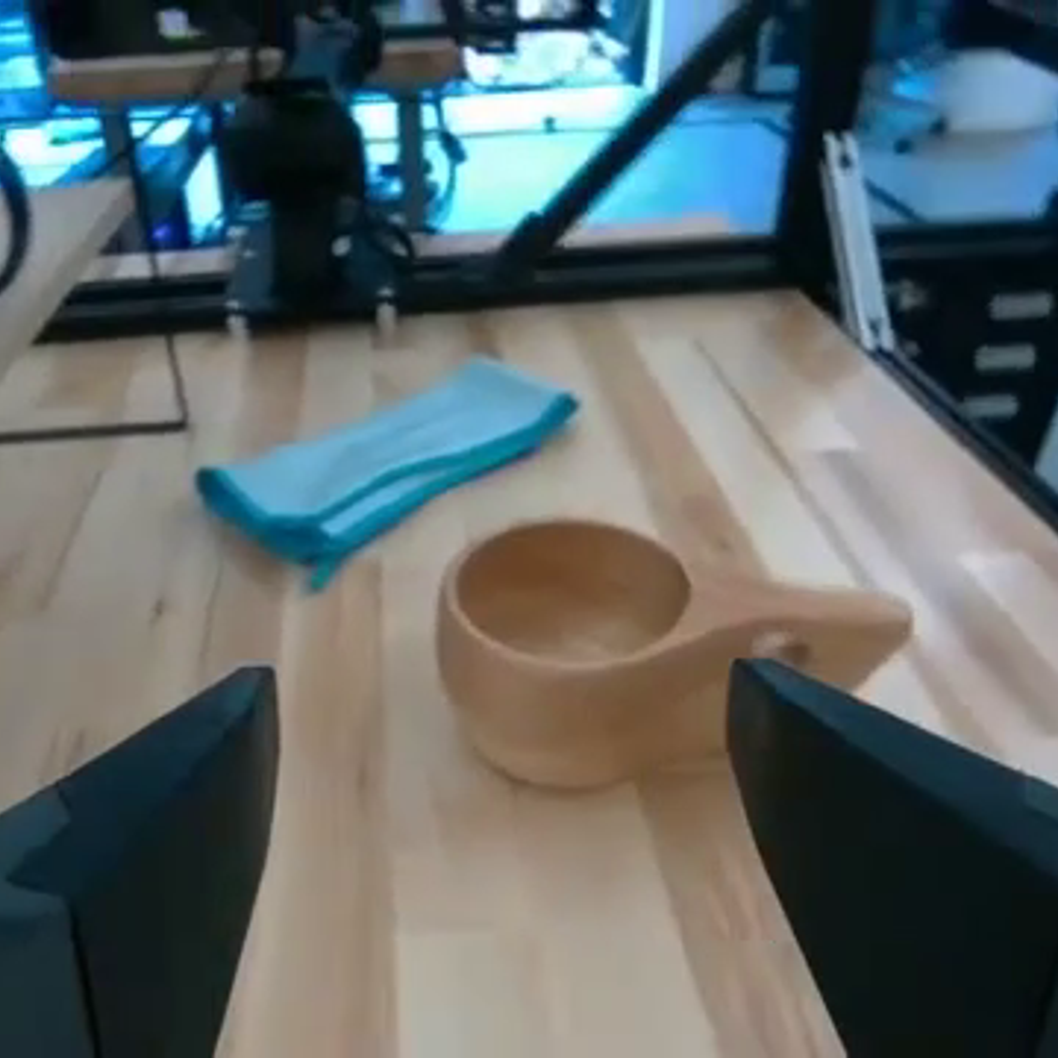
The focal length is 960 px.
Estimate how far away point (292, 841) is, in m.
0.332
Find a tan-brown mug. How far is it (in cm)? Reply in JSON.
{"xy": [598, 630], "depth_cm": 37.9}
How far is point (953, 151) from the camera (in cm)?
378.7
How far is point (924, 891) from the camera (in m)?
0.071
